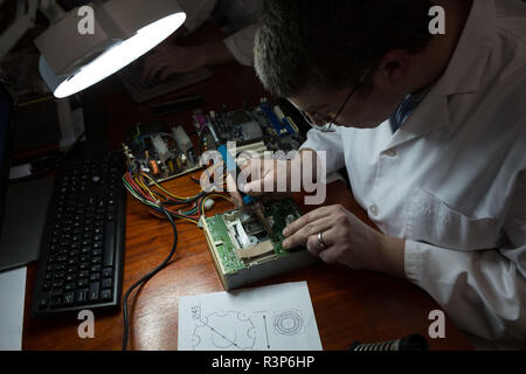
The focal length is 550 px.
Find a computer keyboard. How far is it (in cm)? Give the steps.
Location: (83, 239)
Opposite edges: (68, 311), (99, 156)
Span in pixels = sqrt((99 - 68)^2 + (311 - 156)^2) = 158 px
Actual span: about 26.7 cm
Distance from the camera = focal length * actual span / span in pixels = 550 * 26.7 / 158 = 92.9 cm
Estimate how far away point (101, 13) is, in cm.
75.9
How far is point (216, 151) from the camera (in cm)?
106.6
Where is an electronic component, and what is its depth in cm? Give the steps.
Location: (253, 244)
Opposite edges: (209, 250), (304, 248)
Span in pixels = sqrt((304 - 209)^2 + (250 - 248)^2) = 95 px
Actual span: about 15.2 cm
Distance from the camera = focal length * actual span / span in pixels = 550 * 15.2 / 95 = 88.0 cm
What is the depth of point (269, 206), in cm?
94.8
